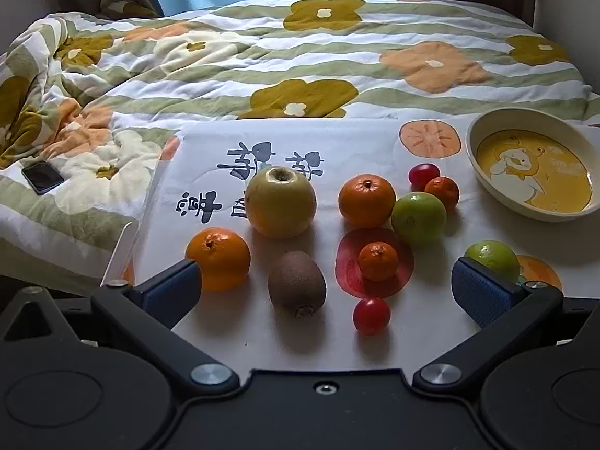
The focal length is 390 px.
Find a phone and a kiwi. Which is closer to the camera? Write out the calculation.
Phone: at (41, 173), depth: about 76.2 cm
Kiwi: at (296, 279), depth: about 32.3 cm
Compare the depths: 32.3 < 76.2
Closer to the camera: kiwi
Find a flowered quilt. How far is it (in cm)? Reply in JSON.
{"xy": [90, 95], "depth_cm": 98.9}
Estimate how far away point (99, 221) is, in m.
0.655
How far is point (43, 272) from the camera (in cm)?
65.6
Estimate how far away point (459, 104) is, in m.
0.888
